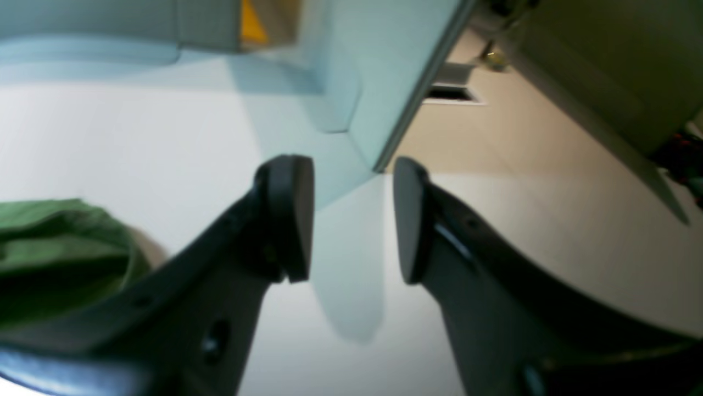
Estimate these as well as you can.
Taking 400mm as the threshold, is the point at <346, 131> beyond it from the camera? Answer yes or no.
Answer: yes
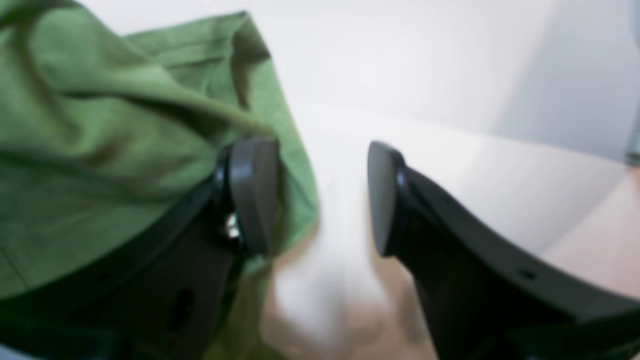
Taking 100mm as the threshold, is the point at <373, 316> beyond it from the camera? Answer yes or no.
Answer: yes
